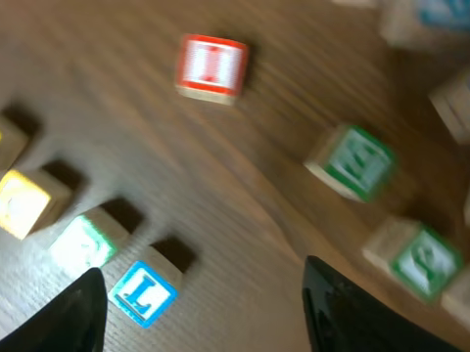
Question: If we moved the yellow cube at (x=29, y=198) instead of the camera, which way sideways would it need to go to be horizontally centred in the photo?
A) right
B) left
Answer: A) right

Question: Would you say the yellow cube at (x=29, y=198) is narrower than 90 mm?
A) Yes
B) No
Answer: A) Yes

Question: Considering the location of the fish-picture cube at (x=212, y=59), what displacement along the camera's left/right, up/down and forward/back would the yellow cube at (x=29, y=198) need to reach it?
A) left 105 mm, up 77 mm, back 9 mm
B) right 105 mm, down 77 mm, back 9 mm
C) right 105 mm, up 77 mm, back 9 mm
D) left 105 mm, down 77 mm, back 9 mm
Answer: C) right 105 mm, up 77 mm, back 9 mm

